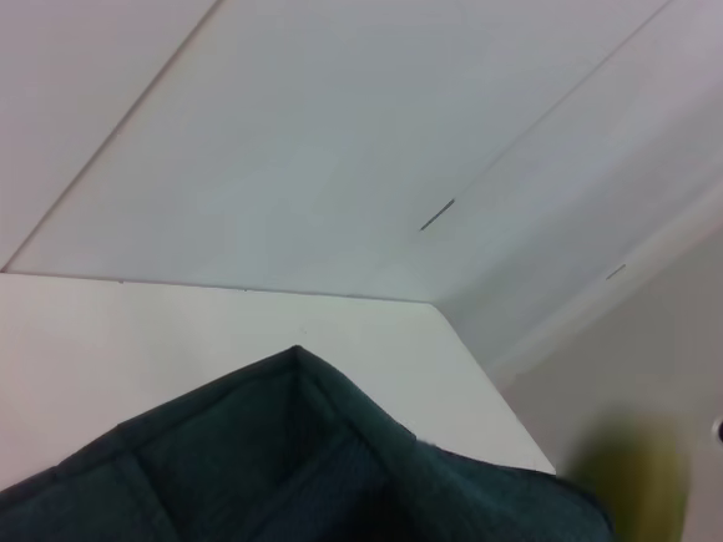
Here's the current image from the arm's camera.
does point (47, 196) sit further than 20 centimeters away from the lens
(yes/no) yes
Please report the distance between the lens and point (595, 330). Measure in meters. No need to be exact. 1.61
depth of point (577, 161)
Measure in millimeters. 796
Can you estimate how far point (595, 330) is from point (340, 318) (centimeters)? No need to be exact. 103
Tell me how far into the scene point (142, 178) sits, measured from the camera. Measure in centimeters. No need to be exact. 43
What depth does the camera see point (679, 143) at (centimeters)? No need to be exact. 94
